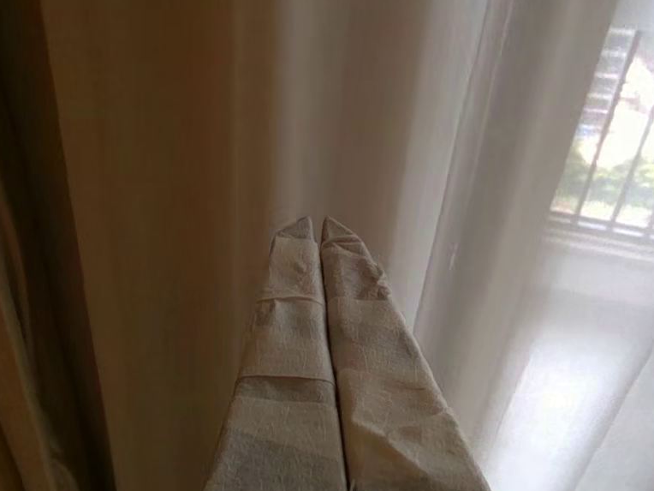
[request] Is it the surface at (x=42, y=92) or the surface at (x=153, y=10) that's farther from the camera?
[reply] the surface at (x=42, y=92)
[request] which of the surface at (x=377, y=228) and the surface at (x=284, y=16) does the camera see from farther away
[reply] the surface at (x=377, y=228)
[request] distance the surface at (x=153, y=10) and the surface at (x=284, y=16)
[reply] 10.4 cm
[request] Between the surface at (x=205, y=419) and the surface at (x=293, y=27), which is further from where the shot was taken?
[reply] the surface at (x=205, y=419)
